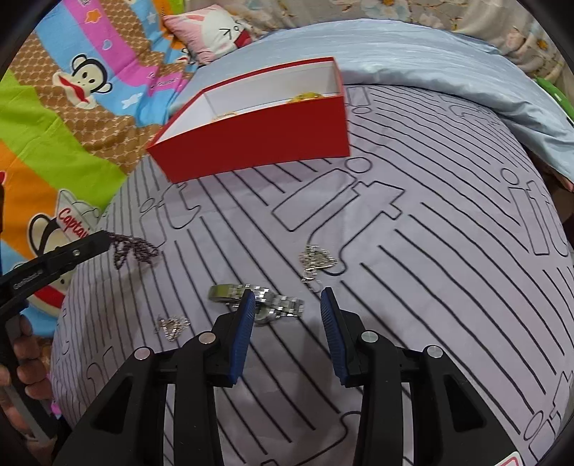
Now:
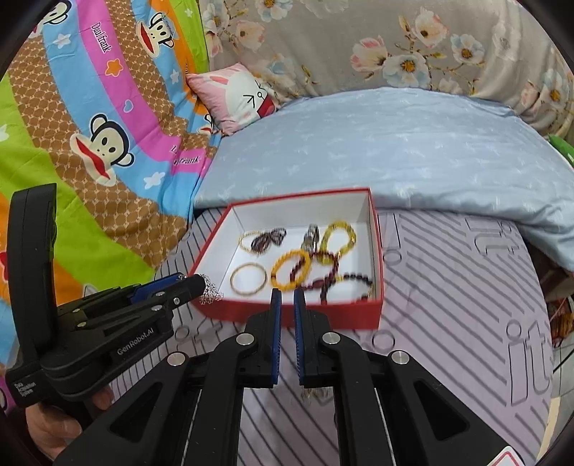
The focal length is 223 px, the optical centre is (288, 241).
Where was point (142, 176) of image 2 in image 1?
[121, 99]
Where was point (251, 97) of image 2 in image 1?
[228, 30]
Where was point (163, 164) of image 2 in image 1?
[140, 87]
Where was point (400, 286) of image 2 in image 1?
[372, 127]
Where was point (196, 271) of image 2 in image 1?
[163, 134]
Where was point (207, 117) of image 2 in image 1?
[184, 50]
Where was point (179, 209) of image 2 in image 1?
[155, 118]
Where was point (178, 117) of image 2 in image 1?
[155, 51]
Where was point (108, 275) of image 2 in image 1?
[83, 180]
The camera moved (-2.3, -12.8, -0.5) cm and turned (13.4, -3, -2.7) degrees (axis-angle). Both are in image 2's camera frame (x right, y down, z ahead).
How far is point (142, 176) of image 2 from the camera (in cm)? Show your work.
Same point in image 1: (121, 99)
Lens distortion: too large to triangulate
Depth ≈ 48.1 cm
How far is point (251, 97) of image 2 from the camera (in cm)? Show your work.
Same point in image 1: (228, 30)
Lens distortion: too large to triangulate
Depth ≈ 81.9 cm
